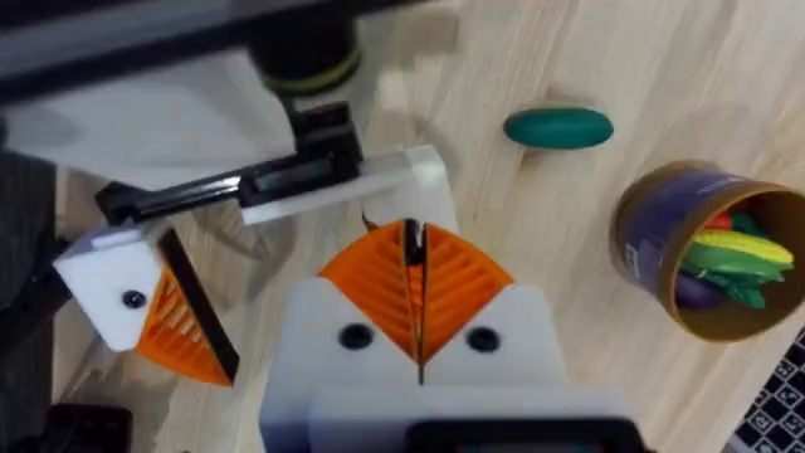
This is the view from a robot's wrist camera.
How long is the dark green vegetable from one end to the other? Tell me briefly.
=> It comes to about 0.089 m.
For this image, determine the depth of the dark green vegetable. Tell me briefly.
=> I'd say 0.369 m.
how wide the dark green vegetable is? Tell me briefly.
=> It measures about 0.033 m.
What's the depth of the white holder seen at (405, 178) in this frame? Tell me briefly.
=> Approximately 0.193 m.
How far apart are the dark green vegetable seen at (556, 126) and the matching holder seen at (654, 239) in real space, point to point? Tell me briefly.
=> That's roughly 0.124 m.
